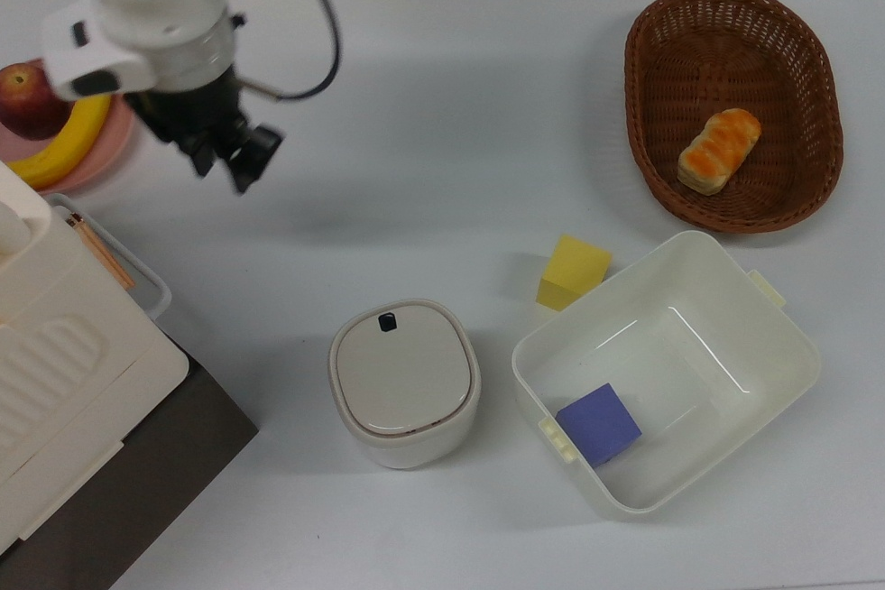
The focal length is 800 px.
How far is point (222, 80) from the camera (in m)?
0.604
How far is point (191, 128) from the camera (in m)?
0.619
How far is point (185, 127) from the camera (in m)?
0.618
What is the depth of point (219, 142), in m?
0.667
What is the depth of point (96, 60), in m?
0.536
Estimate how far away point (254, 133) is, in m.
0.655
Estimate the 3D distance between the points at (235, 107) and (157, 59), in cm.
9.9
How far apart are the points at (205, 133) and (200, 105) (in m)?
0.053
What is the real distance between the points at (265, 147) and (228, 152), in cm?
4.8
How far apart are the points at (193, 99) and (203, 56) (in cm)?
4.9
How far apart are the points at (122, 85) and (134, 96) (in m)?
0.117
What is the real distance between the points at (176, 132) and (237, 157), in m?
0.055
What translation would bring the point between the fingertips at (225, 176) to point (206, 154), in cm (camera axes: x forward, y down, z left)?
-1.1, -1.9, 1.4
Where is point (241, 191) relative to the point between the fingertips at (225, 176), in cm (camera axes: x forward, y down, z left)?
-1.0, 1.5, -1.8
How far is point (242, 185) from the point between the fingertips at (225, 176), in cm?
2.8
